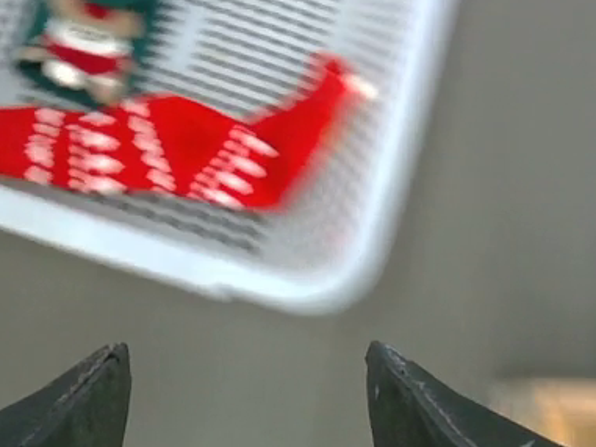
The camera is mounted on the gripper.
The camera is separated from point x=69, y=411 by 10 cm.
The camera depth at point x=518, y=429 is 9 cm.
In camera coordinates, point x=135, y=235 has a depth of 27 cm.
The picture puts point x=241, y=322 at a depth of 36 cm.
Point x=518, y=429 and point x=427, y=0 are 28 cm apart.
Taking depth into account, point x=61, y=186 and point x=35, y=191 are 2 cm apart.
